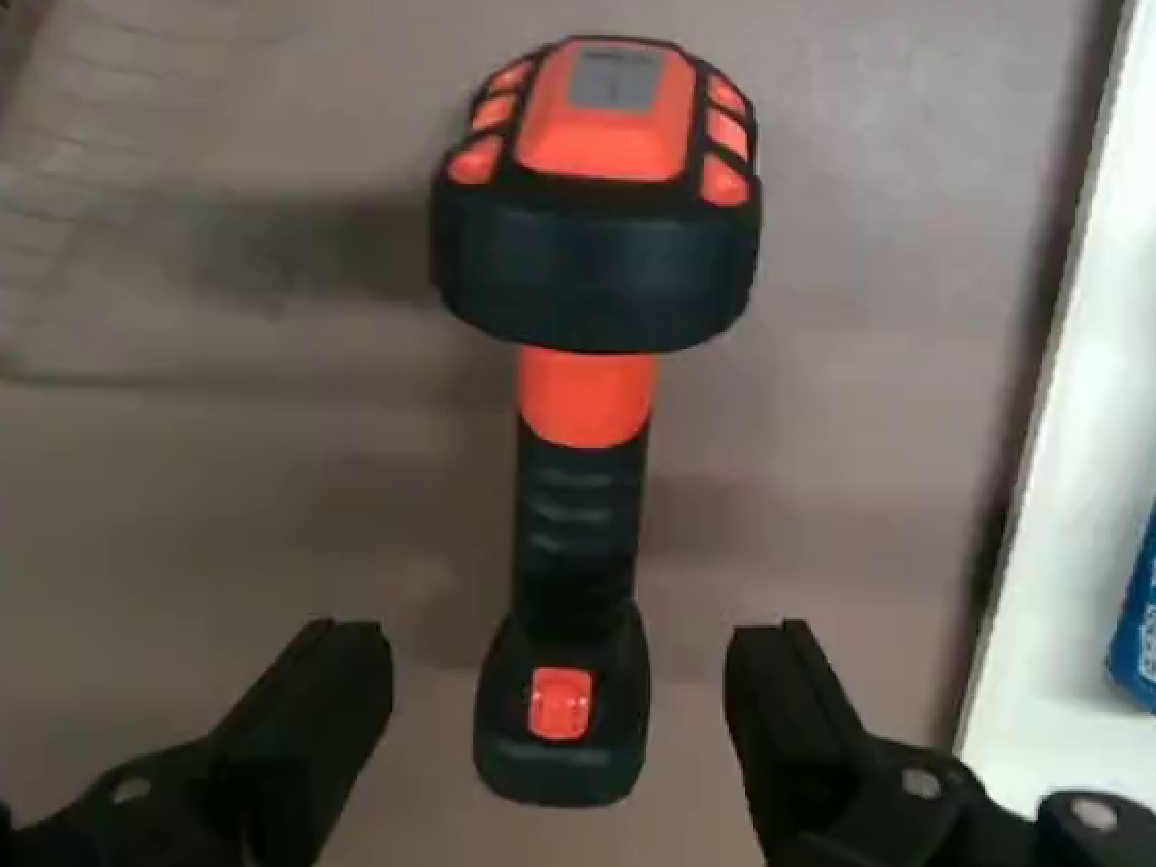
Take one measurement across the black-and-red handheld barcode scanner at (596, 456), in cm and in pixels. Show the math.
Actual size ≈ 19.3 cm
Edges: (596, 38), (596, 804)
Size in the image = 804 − 38 = 766 px
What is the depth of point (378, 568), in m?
0.267
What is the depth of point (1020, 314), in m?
0.237
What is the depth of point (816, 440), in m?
0.249
